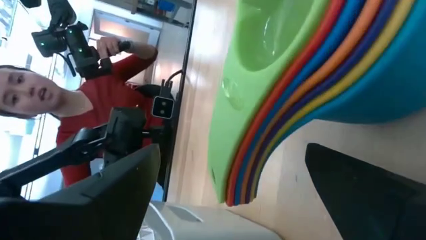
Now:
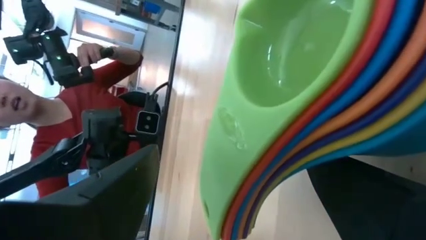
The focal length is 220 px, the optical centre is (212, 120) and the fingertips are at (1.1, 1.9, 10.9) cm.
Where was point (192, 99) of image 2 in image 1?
[203, 88]
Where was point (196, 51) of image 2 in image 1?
[208, 44]
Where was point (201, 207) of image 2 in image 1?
[209, 177]
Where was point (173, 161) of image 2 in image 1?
[187, 142]
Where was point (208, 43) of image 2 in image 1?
[218, 35]
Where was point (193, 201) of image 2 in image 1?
[204, 180]
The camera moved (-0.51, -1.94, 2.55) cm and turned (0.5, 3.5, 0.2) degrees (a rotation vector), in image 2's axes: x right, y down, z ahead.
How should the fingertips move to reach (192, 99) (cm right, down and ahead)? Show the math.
Same point in image 1: (203, 88)
Lens distortion: small
With the camera's turn undone = (203, 88) rotated by (-0.5, -3.5, -0.2) degrees = (189, 90)
Parallax in y = 90 − 99 = -9 px, too small to triangulate
Depth by eye ≈ 32.6 cm
Right of the camera = (x − centre x) × depth ÷ focal length = (192 − 212) × 32.6 ÷ 220 = -3.0 cm
Down from the camera = (y − centre y) × depth ÷ focal length = (99 − 120) × 32.6 ÷ 220 = -3.1 cm
From the fingertips = (right, down, depth) − fingertips = (-3.0, -3.1, 32.6) − (1.1, 1.9, 10.9) = (-4.1, -5.0, 21.7) cm
Between the fingers? no
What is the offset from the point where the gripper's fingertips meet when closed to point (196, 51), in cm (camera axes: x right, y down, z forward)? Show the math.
Same point in image 1: (208, 44)
Lens distortion: small
With the camera's turn undone = (208, 44) rotated by (-0.5, -3.5, -0.2) degrees = (194, 46)
Parallax in y = 46 − 51 = -5 px, too small to triangulate
Depth by eye ≈ 34.3 cm
Right of the camera = (x − centre x) × depth ÷ focal length = (196 − 212) × 34.3 ÷ 220 = -2.5 cm
Down from the camera = (y − centre y) × depth ÷ focal length = (51 − 120) × 34.3 ÷ 220 = -10.8 cm
From the fingertips = (right, down, depth) − fingertips = (-2.5, -10.8, 34.3) − (1.1, 1.9, 10.9) = (-3.6, -12.7, 23.4) cm
Between the fingers? no
